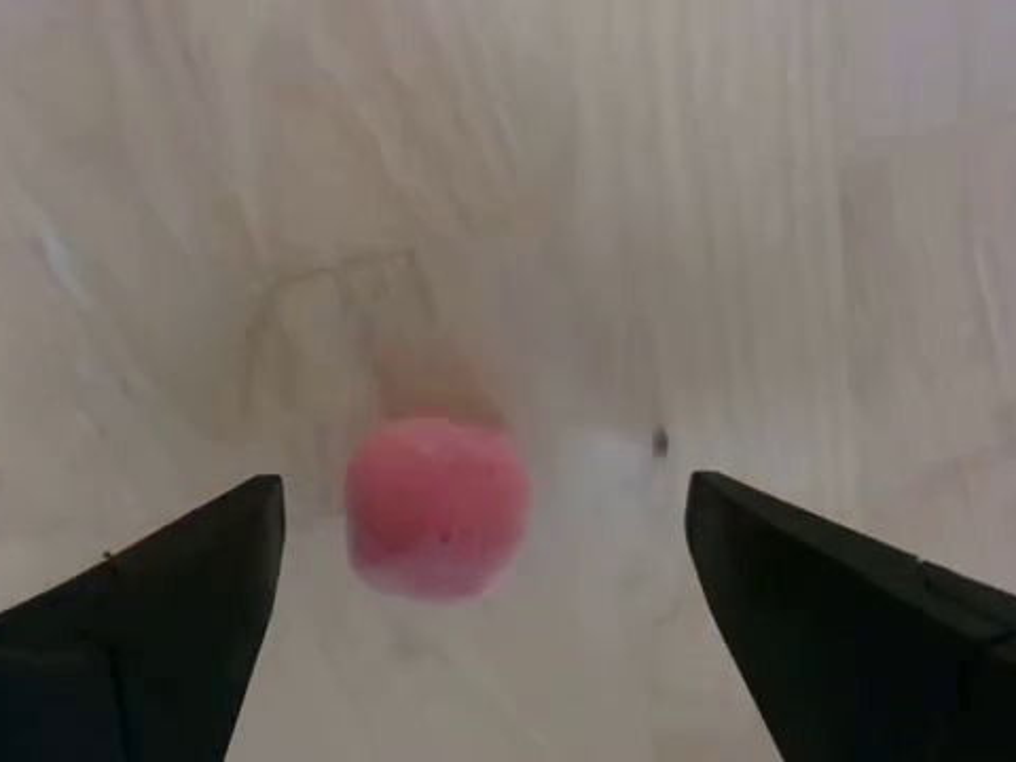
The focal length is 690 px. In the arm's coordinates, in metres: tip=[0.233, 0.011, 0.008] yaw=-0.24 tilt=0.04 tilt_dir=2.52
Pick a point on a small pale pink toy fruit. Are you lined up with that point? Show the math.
Small pale pink toy fruit: at (437, 504)
Where the gripper would land: (482, 486)
Offset right in the picture: about -0.007 m
Offset up in the picture: about -0.002 m
Picture right, in the arm's axes = (cos(yaw), sin(yaw)) = (cos(-0.24), sin(-0.24)) = (0.971, -0.238)
Picture up, in the arm's axes = (-sin(yaw), cos(yaw)) = (0.238, 0.971)
Move = offset right * picture right + offset up * picture up = -0.007 * (0.971, -0.238) + (-0.002) * (0.238, 0.971) = (-0.007, 0.000) m
Goal = tip + move = (0.233, 0.011) + (-0.007, 0.000) = (0.226, 0.011) m
Distance to move = sqrt((-0.007)^2 + 0.000^2) = 0.007 m
Lined up (within 0.02 m)? 0.007 < 0.02, so yes
